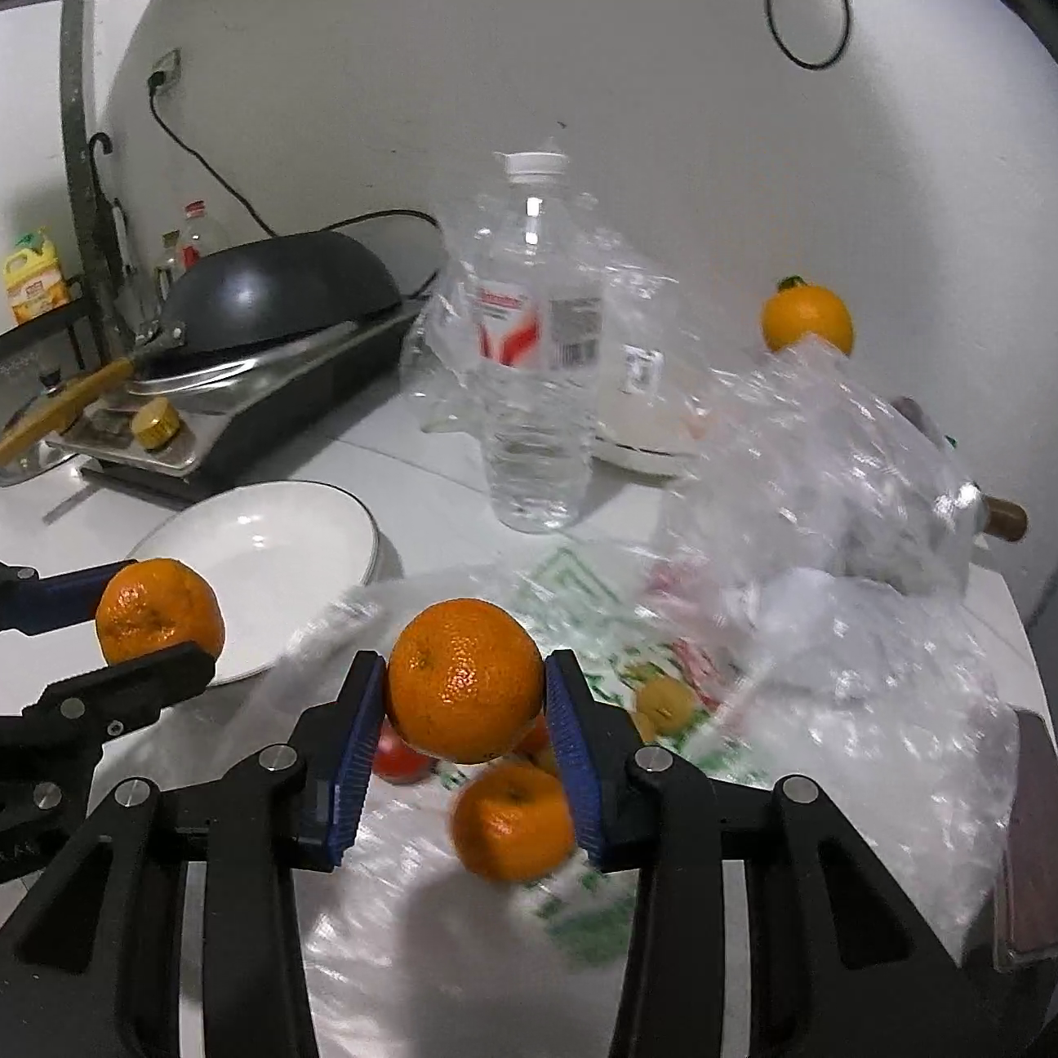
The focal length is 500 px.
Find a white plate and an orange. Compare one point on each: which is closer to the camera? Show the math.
White plate: at (277, 551), depth ~ 31.1 cm
Orange: at (463, 665), depth ~ 10.7 cm
Depths: 10.7 < 31.1
Closer: orange
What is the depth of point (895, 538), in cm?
14.2
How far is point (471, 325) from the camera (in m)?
0.331
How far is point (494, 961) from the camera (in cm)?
12.7
